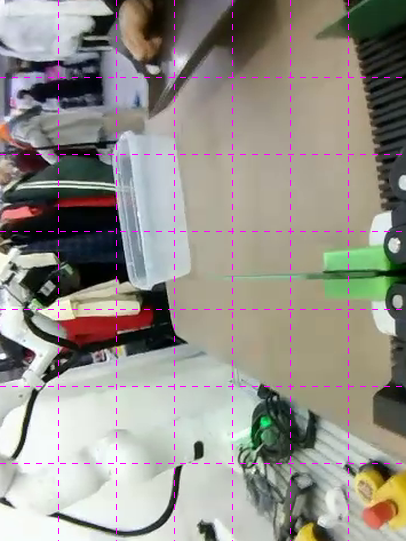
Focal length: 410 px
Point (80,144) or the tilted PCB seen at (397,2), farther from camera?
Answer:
point (80,144)
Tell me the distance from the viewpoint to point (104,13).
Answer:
approximately 76.5 inches
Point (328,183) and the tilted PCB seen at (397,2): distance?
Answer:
approximately 8.3 inches
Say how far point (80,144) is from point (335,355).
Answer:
approximately 116.1 inches
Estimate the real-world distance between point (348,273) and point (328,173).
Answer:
approximately 11.5 inches
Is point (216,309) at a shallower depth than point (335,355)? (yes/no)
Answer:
no
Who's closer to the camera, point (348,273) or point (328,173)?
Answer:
point (348,273)
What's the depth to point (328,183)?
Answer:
approximately 15.8 inches
